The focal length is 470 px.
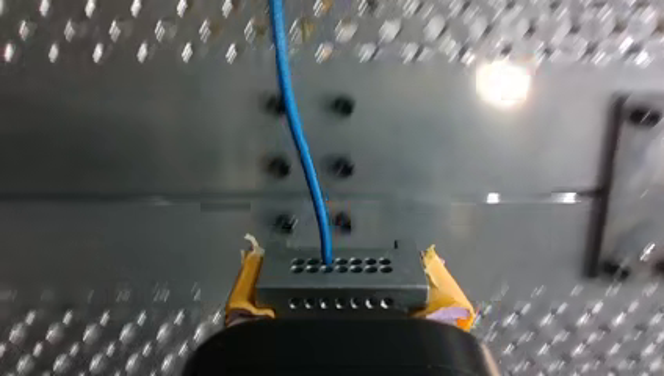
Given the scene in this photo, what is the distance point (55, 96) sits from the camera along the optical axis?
8.56 inches

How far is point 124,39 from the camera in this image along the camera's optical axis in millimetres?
210

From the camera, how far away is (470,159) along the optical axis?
0.751 ft

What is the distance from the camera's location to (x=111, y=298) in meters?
0.250

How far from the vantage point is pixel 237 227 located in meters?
0.238

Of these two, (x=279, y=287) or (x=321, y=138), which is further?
(x=321, y=138)

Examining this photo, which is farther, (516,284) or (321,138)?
(516,284)

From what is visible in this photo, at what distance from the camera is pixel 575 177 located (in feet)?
0.764

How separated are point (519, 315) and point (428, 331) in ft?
0.658

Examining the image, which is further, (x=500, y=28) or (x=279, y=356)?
(x=500, y=28)

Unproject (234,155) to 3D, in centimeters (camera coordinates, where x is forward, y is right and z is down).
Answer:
(22.7, -4.8, -2.2)

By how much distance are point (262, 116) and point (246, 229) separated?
58 mm

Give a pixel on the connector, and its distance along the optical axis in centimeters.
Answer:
(345, 284), 11.2 centimeters

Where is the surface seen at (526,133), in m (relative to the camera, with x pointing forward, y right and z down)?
(0.226, 0.092, -0.032)

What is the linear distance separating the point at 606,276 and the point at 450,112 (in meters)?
0.124

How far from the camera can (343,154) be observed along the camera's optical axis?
22.7cm

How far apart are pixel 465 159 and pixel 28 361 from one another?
259mm

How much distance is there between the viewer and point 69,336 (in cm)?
25.7
